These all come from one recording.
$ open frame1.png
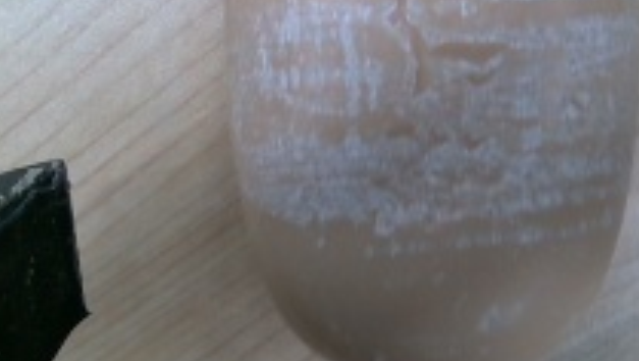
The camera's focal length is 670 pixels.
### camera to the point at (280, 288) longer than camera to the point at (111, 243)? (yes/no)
no

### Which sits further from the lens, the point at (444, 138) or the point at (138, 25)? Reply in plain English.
The point at (138, 25) is the more distant one.

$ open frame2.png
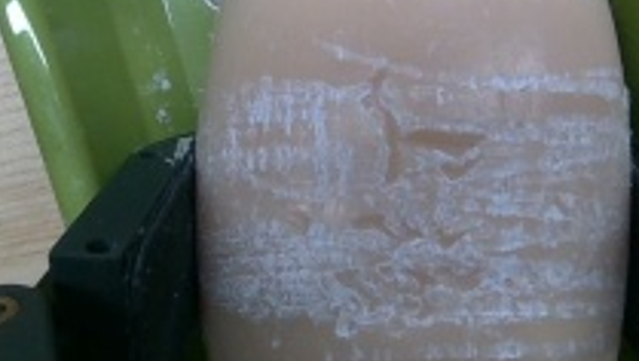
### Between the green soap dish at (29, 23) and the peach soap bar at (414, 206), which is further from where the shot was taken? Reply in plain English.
The green soap dish is further away.

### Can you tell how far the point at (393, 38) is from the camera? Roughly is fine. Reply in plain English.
Somewhere near 7 centimetres.

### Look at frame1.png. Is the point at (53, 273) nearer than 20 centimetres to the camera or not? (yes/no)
yes

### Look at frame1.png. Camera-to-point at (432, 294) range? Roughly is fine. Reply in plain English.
Approximately 9 centimetres.

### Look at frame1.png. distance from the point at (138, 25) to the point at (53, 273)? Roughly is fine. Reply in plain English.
That's roughly 4 centimetres.

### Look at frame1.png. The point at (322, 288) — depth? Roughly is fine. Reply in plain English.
9 centimetres or so.

